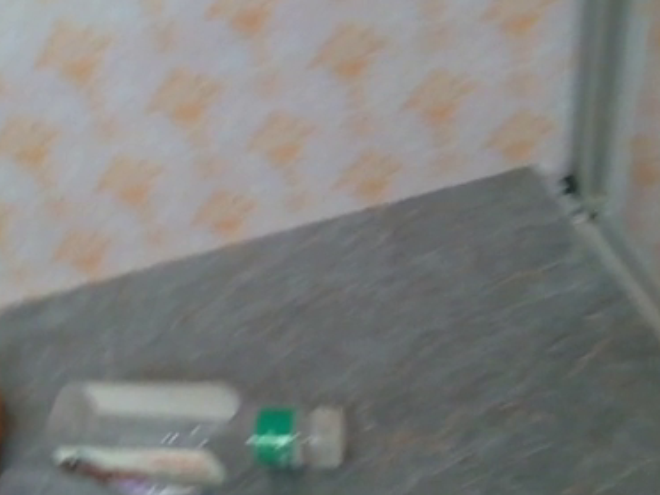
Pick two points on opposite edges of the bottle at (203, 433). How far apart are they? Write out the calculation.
Physical span ≈ 20.5 cm
Endpoints: (47, 433), (343, 433)
Span in pixels = 343 - 47 = 296 px
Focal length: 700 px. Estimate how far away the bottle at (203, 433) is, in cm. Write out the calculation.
Distance from the camera = focal length * physical span / span in pixels = 700 * 20.5 / 296 = 48.5 cm
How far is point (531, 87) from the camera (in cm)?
61.1
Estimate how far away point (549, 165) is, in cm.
66.3
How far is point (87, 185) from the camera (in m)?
0.63
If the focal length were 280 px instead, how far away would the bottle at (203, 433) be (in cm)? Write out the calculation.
Distance from the camera = focal length * physical span / span in pixels = 280 * 20.5 / 296 = 19.4 cm
